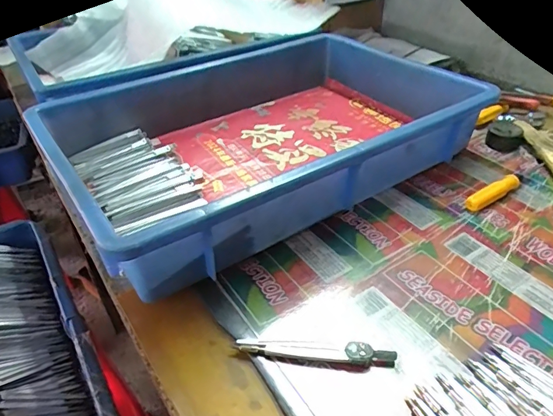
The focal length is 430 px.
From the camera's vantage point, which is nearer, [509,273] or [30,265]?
[509,273]

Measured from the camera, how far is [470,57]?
2.226 ft

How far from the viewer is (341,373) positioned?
29.5cm

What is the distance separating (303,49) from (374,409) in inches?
18.63

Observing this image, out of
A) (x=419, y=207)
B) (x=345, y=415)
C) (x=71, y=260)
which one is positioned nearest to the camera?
(x=345, y=415)

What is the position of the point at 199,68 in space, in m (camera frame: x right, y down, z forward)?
(-0.094, -0.170, 0.523)

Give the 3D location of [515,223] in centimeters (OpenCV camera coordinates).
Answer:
(22.5, 1.5, 40.3)

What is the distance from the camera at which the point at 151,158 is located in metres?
0.49

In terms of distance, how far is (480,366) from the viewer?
0.935 feet

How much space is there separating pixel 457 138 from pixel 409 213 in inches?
4.32

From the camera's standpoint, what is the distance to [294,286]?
1.155 feet

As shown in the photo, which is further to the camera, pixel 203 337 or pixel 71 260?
pixel 71 260

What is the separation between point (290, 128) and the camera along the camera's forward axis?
555mm

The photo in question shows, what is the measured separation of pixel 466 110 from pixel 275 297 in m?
0.27

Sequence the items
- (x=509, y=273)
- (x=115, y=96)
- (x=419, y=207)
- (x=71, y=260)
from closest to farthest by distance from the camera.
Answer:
(x=509, y=273) < (x=419, y=207) < (x=115, y=96) < (x=71, y=260)

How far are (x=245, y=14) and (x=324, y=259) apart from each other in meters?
0.54

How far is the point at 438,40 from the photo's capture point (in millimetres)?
736

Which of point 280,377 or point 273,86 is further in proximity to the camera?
point 273,86

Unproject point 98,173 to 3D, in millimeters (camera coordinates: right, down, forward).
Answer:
(-197, -38, 475)

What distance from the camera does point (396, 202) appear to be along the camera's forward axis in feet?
1.41

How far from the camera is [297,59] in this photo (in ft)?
1.96

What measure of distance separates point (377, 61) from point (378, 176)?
0.24 m

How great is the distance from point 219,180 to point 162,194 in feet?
0.23
